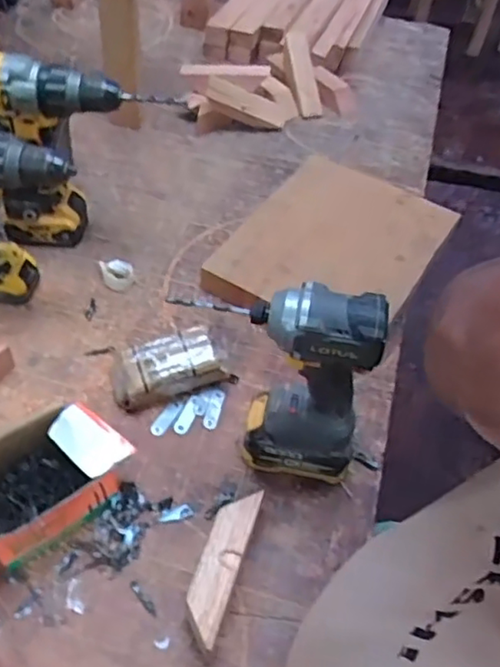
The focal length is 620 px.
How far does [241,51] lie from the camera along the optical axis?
1.276 metres

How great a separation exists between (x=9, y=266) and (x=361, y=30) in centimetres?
104.9

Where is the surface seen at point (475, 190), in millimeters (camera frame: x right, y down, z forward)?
(878, -558, 2460)

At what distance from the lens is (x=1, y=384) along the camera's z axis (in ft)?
2.375

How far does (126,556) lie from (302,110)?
0.859 m

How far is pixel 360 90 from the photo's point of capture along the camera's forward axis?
123.9 cm

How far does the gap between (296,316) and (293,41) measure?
83.7 centimetres

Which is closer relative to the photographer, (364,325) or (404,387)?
(364,325)

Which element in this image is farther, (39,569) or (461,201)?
(461,201)

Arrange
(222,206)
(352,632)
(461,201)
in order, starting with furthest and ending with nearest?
1. (461,201)
2. (222,206)
3. (352,632)

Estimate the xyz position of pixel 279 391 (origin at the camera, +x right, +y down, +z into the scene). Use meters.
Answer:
(0.031, 0.062, 0.666)

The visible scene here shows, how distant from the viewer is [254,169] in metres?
1.043

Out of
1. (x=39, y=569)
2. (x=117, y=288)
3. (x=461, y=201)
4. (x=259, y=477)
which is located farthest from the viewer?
(x=461, y=201)

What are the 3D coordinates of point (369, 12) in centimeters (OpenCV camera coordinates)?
(26.7, -72.3, 141.2)

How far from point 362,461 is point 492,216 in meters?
1.815

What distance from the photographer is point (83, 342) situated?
775mm

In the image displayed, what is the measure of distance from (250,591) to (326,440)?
0.542 ft

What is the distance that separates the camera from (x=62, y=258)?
871 millimetres

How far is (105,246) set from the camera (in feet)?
2.963

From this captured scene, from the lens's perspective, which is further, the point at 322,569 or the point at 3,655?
the point at 322,569

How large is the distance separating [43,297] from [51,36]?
2.597ft

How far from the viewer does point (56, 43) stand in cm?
130.1

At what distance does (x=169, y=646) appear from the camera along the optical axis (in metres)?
0.554
